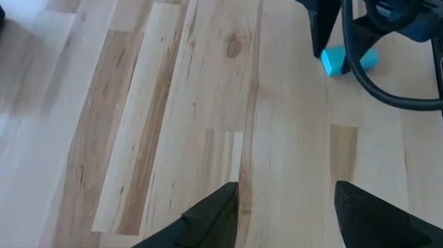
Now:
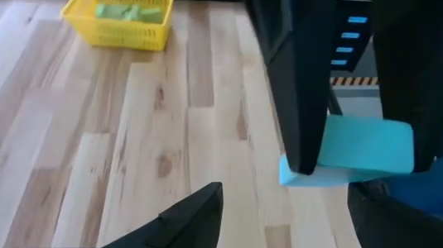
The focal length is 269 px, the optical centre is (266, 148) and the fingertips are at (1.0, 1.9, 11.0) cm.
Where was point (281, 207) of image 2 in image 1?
[352, 108]
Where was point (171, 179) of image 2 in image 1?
[240, 61]
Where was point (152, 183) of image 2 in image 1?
[220, 62]
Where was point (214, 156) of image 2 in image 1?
[287, 44]
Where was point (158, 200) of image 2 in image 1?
[226, 79]
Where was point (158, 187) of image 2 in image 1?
[226, 67]
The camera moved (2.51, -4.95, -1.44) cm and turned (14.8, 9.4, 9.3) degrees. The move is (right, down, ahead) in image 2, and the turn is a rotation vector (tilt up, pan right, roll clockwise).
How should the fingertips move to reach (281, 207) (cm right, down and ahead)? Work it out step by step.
Same point in image 1: (352, 108)
Lens distortion: small
Without the rotation = (352, 108) rotated by (-14.8, -9.4, -9.3) degrees = (303, 169)
Disparity in y = 169 - 207 = -38 px
Pixels from centre = 169 - 148 = 21 px
Depth = (focal length * move down - pixels from centre * move ahead) / disparity = (269 * (-4.95) - 21 * (-1.44)) / (-38) = (-1331.55 - (-30.24)) / (-38) = -1301.31 / (-38) = 34.2 cm
Right of the camera = (x - centre x) * depth / focal length = (281 - 266) * 34.2 / 269 = 1.9 cm
Down from the camera = (y - centre y) * depth / focal length = (207 - 148) * 34.2 / 269 = 7.5 cm
From the fingertips = (right, down, depth) - fingertips = (1.9, 7.5, 34.2) - (1.0, 1.9, 11.0) = (0.9, 5.6, 23.2) cm
Between the fingers? no
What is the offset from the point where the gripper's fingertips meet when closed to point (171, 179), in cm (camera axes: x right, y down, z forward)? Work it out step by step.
Same point in image 1: (240, 61)
Lens distortion: small
Without the rotation = (240, 61) rotated by (-14.8, -9.4, -9.3) degrees = (188, 140)
Disparity in y = 140 - 179 = -39 px
Pixels from centre = 140 - 148 = -8 px
Depth = (focal length * move down - pixels from centre * move ahead) / disparity = (269 * (-4.95) - (-8) * (-1.44)) / (-39) = (-1331.55 - 11.52) / (-39) = -1343.07 / (-39) = 34.4 cm
Right of the camera = (x - centre x) * depth / focal length = (171 - 266) * 34.4 / 269 = -12.1 cm
Down from the camera = (y - centre y) * depth / focal length = (179 - 148) * 34.4 / 269 = 4.0 cm
From the fingertips = (right, down, depth) - fingertips = (-12.1, 4.0, 34.4) - (1.0, 1.9, 11.0) = (-13.1, 2.1, 23.4) cm
Between the fingers? no
